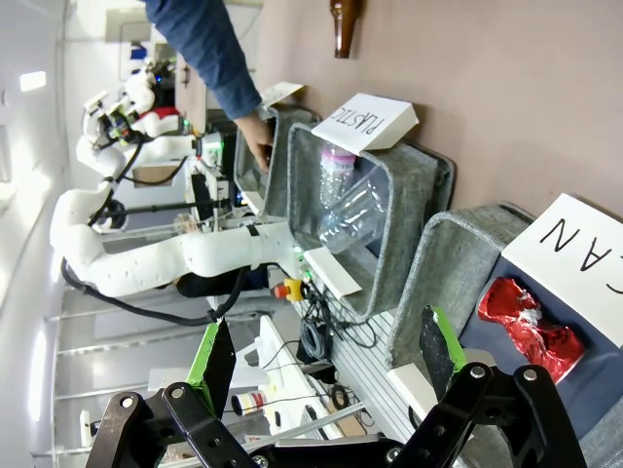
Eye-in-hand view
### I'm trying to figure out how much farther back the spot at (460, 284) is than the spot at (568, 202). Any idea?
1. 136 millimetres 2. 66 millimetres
1

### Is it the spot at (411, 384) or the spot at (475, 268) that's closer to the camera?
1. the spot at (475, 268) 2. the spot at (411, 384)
1

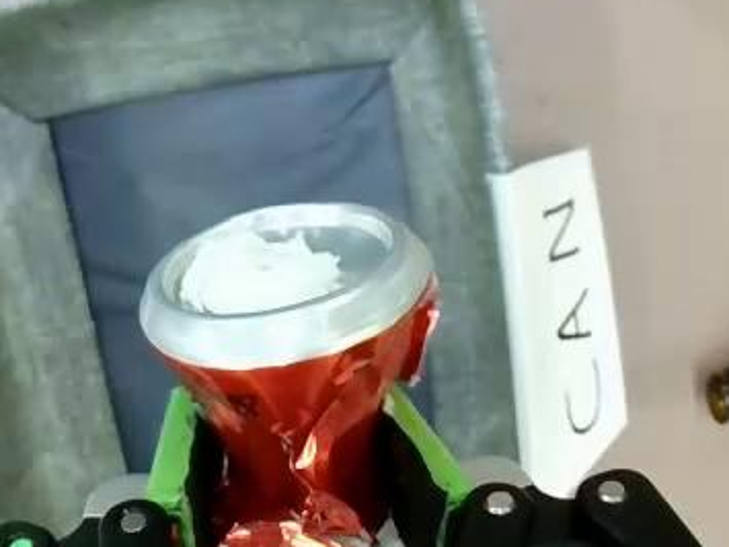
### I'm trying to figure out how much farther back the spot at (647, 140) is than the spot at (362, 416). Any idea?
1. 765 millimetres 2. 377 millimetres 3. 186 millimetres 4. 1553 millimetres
3

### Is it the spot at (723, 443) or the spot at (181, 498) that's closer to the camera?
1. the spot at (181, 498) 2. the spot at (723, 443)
1

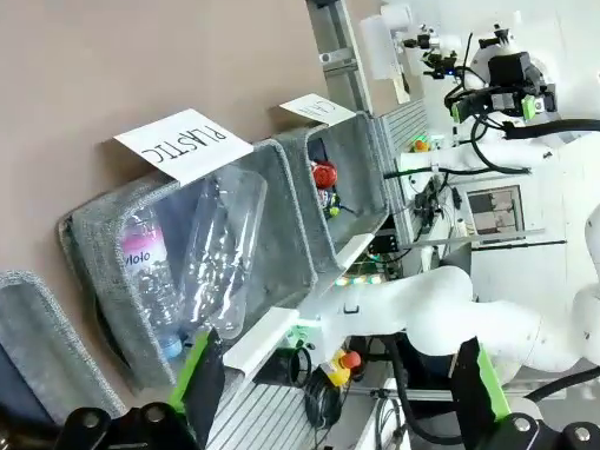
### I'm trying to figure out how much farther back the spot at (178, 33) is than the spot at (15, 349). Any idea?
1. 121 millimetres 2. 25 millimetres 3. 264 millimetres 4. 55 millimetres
3

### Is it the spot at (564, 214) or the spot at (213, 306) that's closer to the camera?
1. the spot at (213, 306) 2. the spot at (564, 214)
1

